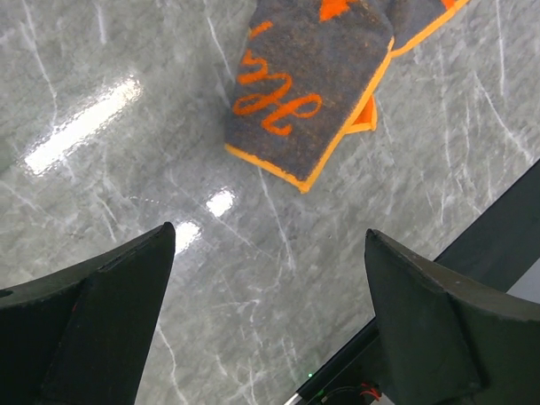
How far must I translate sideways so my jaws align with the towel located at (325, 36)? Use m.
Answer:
0.038 metres right.
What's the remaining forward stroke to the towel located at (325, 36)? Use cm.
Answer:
19.5 centimetres.
